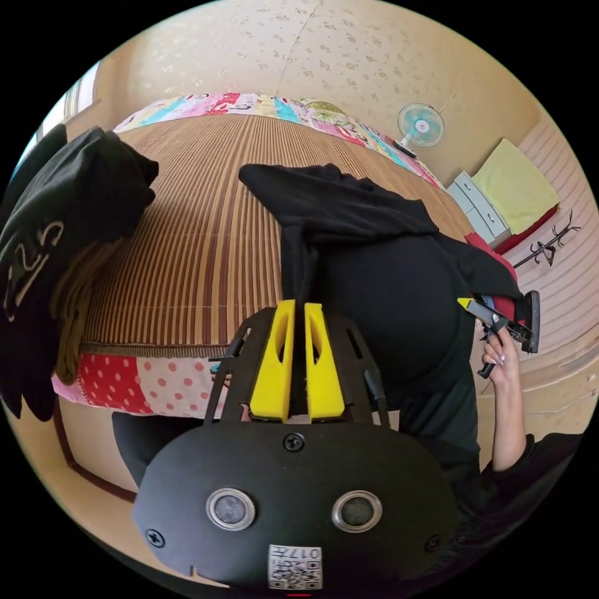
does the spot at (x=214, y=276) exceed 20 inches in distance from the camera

Nope

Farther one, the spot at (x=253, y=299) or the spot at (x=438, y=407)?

The spot at (x=438, y=407)

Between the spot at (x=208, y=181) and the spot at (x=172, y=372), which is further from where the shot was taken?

The spot at (x=208, y=181)

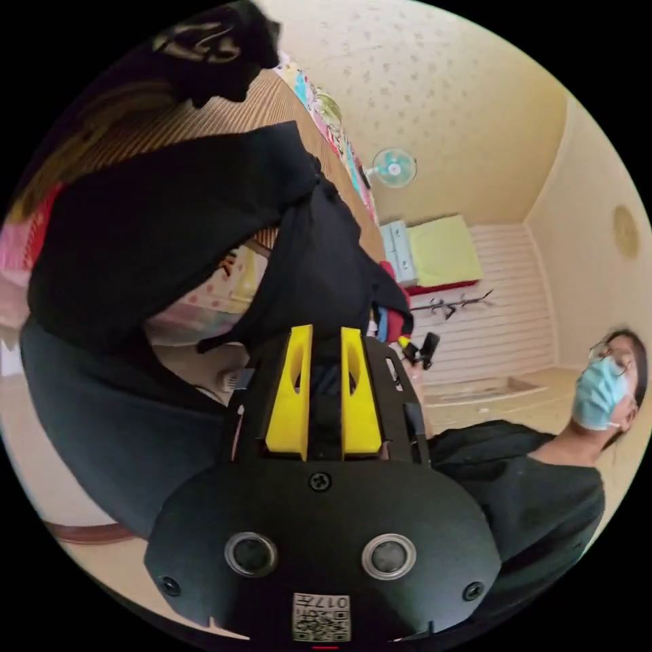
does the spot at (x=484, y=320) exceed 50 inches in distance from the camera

Yep

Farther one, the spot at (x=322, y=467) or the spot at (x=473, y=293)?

The spot at (x=473, y=293)

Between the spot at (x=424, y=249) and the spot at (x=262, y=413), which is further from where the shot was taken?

The spot at (x=424, y=249)

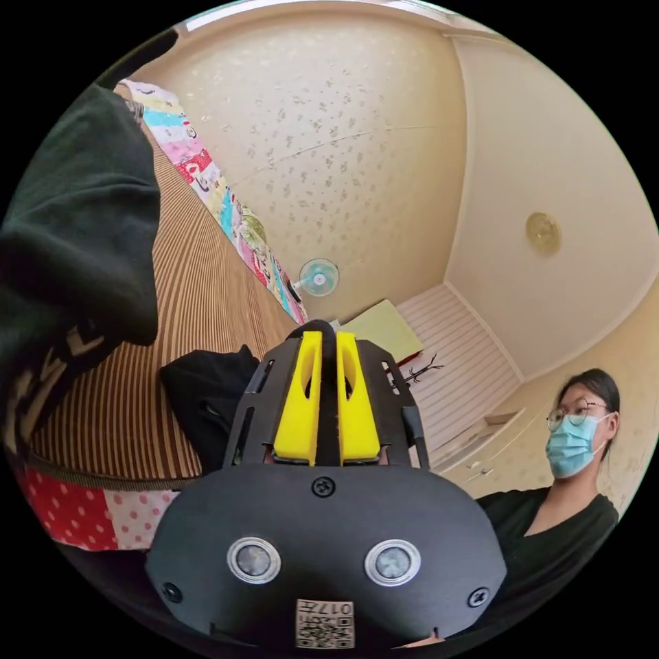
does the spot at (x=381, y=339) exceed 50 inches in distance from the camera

Yep

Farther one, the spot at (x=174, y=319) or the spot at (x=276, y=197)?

The spot at (x=276, y=197)

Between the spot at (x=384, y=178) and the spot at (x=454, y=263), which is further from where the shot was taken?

The spot at (x=454, y=263)

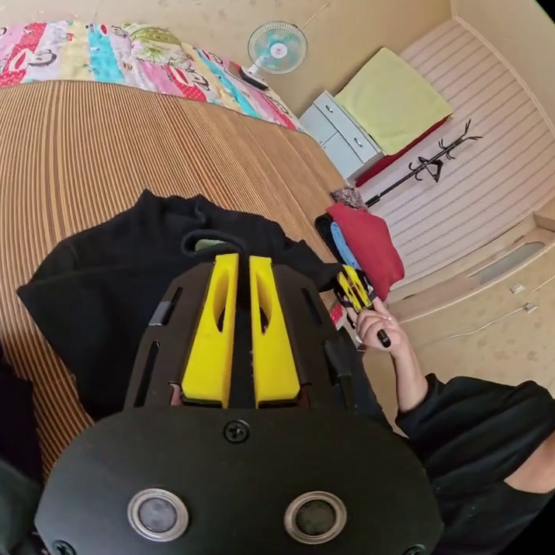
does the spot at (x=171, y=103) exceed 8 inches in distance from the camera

Yep

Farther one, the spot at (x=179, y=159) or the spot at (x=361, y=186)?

The spot at (x=361, y=186)

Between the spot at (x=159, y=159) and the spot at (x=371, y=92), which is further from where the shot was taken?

The spot at (x=371, y=92)

